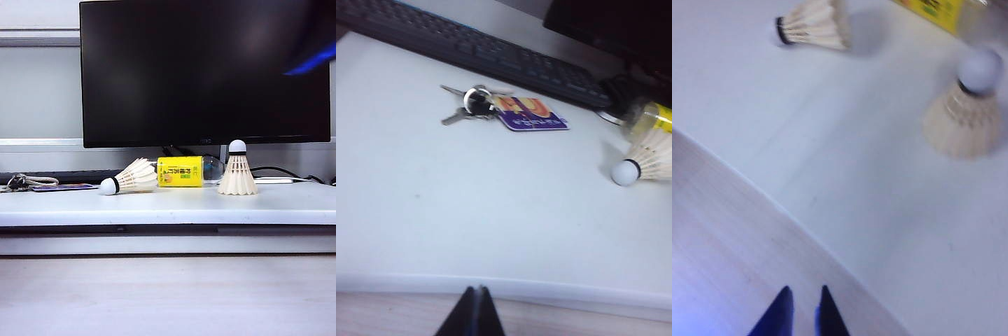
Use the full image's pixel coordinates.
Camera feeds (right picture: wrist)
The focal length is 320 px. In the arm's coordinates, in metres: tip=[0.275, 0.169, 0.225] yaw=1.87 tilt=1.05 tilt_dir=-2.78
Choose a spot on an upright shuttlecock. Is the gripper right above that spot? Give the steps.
Upright shuttlecock: at (965, 109)
Going straight down, the gripper lands at: (857, 323)
Offset right in the picture ~ 0.087 m
Offset up in the picture ~ 0.133 m
Picture right, in the arm's axes = (cos(yaw), sin(yaw)) = (cos(1.87), sin(1.87)) = (-0.295, 0.956)
Picture up, in the arm's axes = (-sin(yaw), cos(yaw)) = (-0.956, -0.295)
Move = offset right * picture right + offset up * picture up = 0.087 * (-0.295, 0.956) + 0.133 * (-0.956, -0.295) = (-0.153, 0.044) m
Target = tip + move = (0.275, 0.169) + (-0.153, 0.044) = (0.122, 0.213) m
Distance to move = sqrt((-0.153)**2 + 0.044**2) = 0.159 m
Lined up (within 0.02 m)? 0.159 >= 0.02, so no
